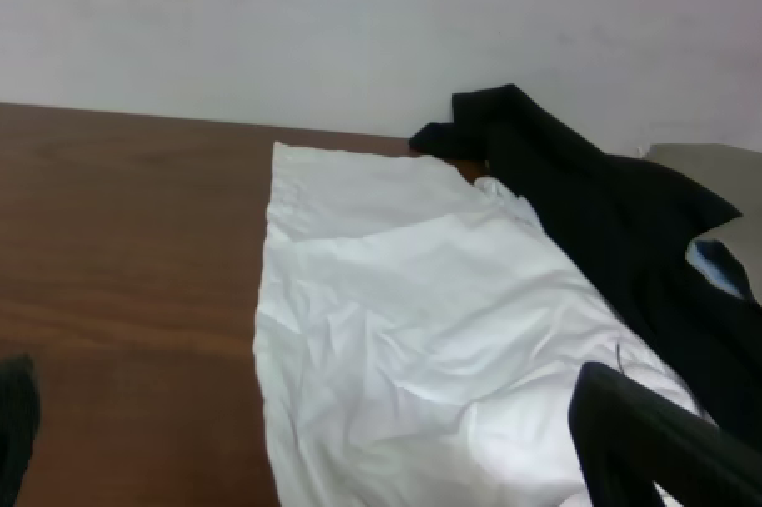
Mirror this picture across its vertical midline: is the black garment at (622, 209) now left or right of centre? -> left
If the image were cropped to keep only x < width / 2, would the part of the black garment at (622, 209) be cut out? -> yes
